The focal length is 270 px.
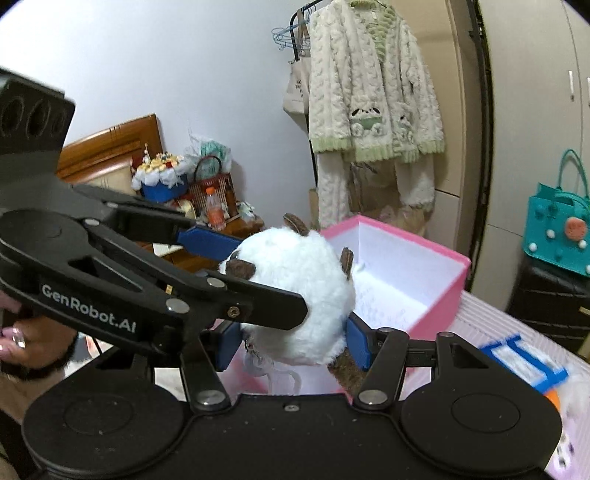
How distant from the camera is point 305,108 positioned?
1.204m

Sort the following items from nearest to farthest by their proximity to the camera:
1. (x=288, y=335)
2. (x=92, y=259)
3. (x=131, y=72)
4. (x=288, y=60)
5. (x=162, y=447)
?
(x=162, y=447), (x=92, y=259), (x=288, y=335), (x=131, y=72), (x=288, y=60)

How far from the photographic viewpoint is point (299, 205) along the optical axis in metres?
1.630

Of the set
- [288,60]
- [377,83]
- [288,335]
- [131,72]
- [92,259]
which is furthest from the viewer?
[288,60]

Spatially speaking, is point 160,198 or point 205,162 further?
point 205,162

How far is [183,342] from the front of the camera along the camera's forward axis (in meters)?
0.076

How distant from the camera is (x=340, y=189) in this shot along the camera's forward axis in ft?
3.209

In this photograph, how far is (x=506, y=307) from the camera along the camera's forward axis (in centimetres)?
88.7

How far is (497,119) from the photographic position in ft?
2.189

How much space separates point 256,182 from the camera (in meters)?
1.454

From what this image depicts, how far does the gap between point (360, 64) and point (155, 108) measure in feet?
3.035

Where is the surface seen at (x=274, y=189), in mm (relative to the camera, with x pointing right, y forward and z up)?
(-89, 1517, 378)

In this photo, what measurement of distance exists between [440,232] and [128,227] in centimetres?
134.8

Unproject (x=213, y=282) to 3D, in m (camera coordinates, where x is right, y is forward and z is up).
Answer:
(-0.027, 0.095, -0.009)

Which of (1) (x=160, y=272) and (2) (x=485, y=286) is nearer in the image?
(1) (x=160, y=272)

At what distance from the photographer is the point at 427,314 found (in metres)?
0.243

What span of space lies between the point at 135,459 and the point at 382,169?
4.704 feet

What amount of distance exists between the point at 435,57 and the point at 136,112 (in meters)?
1.352

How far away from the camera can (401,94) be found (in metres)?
0.856

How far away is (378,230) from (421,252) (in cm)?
8.2

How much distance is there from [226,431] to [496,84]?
1099 millimetres

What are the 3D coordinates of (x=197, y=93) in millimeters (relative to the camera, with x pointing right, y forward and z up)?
(-450, 1109, 790)
